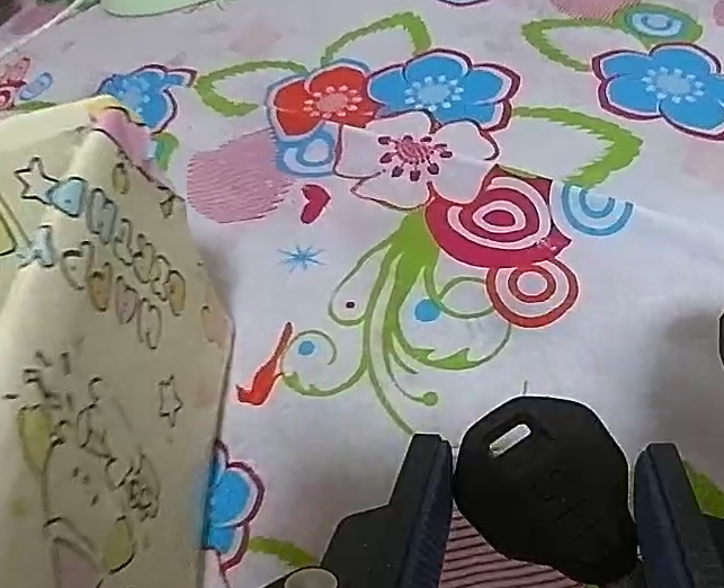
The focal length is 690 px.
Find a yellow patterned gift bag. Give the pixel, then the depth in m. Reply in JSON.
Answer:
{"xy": [80, 393], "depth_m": 0.133}

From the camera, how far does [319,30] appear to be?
0.38 meters

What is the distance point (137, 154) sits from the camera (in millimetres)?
172

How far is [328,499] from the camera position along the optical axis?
191mm

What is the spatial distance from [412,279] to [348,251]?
0.095ft

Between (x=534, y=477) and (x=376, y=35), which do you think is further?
(x=376, y=35)

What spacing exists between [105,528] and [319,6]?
0.35 meters

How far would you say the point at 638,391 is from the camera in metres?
0.19

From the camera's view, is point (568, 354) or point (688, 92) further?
point (688, 92)

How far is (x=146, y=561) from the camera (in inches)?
5.84

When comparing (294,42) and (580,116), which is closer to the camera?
(580,116)

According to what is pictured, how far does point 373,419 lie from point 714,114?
204mm

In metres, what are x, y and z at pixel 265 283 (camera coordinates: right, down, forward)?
(-0.035, -0.004, 0.251)

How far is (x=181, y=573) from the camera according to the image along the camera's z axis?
166 mm

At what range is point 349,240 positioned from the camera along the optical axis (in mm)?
257

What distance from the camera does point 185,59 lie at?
0.39 metres

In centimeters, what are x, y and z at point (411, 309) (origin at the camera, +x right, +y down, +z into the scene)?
(1.6, 0.5, 23.0)
